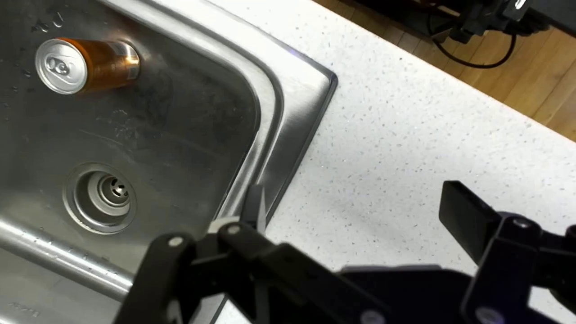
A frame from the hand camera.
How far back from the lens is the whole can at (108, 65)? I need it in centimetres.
36.0
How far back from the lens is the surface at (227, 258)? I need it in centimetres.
10.8
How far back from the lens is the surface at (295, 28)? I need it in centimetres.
28.1
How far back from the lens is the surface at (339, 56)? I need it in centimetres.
28.5
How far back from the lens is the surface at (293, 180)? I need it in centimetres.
32.3
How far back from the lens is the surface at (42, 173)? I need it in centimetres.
49.2
